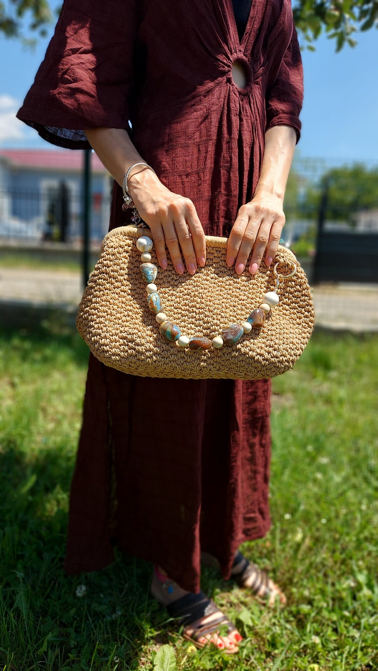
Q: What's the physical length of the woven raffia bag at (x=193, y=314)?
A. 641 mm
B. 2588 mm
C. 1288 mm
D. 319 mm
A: D.
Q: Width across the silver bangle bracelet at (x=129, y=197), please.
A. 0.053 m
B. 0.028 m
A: A.
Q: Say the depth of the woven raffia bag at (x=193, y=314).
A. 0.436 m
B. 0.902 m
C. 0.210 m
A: B.
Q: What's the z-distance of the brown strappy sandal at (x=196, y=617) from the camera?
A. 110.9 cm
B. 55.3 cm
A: A.
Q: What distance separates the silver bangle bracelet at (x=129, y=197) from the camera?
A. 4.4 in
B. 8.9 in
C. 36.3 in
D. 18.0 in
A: C.
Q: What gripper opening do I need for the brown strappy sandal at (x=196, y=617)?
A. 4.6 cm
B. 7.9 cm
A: B.
